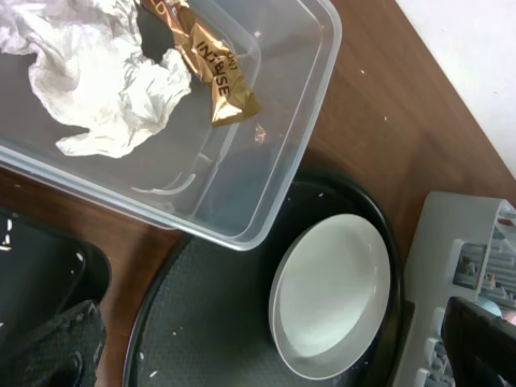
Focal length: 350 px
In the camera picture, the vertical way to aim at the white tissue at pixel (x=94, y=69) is up.
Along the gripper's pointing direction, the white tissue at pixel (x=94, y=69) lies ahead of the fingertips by 16.7cm.
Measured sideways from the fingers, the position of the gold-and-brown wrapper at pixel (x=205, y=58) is 5.6cm to the left.
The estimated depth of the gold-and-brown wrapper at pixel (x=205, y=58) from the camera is 27.6cm.
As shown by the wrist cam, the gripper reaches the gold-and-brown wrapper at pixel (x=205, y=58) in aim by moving up.
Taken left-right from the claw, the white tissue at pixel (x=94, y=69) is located 11.8cm to the left.
